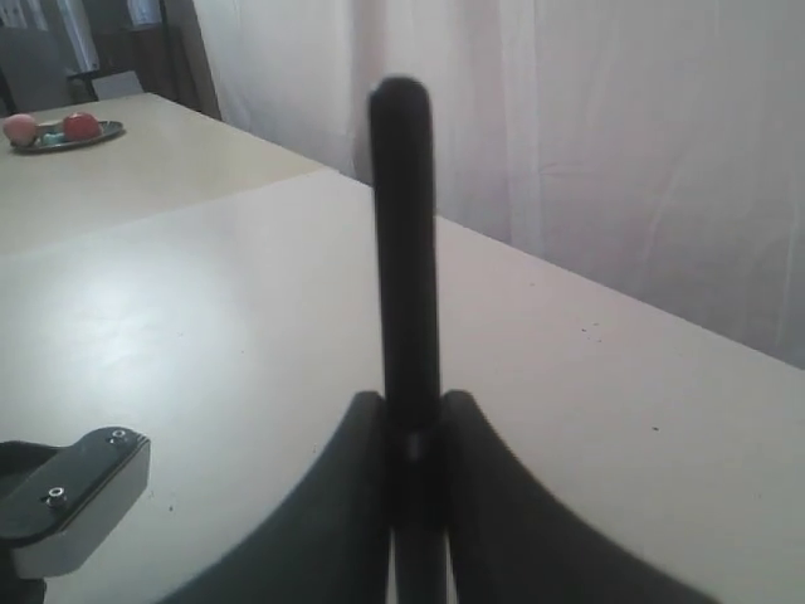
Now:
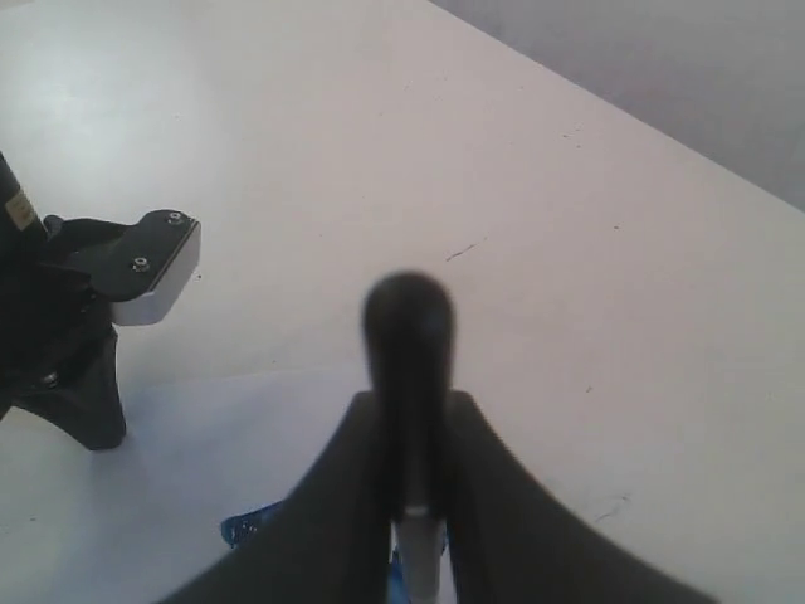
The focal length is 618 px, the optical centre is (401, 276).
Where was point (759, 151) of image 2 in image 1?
out of view
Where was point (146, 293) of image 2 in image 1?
[55, 535]
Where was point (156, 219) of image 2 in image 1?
[96, 439]
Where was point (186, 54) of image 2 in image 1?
[203, 276]
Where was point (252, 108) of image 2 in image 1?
[259, 321]
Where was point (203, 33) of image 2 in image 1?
[222, 256]
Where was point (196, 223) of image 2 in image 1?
[146, 441]
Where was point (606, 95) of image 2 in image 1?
[627, 290]
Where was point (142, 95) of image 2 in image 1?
[153, 315]
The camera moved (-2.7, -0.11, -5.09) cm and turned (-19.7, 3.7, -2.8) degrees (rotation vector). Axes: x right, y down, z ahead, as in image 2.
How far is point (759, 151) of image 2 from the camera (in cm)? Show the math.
Same point in image 1: out of view, so can't triangulate
Estimated depth ~ 63.8 cm
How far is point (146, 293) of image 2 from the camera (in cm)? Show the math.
Same point in image 1: (55, 535)
Lens distortion: small
With the camera's turn undone = (55, 535) rotated by (19.7, -3.7, 2.8) degrees = (22, 297)
Parallax in x = 22 - 146 = -124 px
Pixels from centre = 22 - 401 = -379 px
Depth = (focal length * move right - pixels from centre * move ahead) / parallax = (618 * (-2.7) - (-379) * (-5.09)) / (-124) = (-1668.6 - 1929.11) / (-124) = -3597.71 / (-124) = 29.0 cm
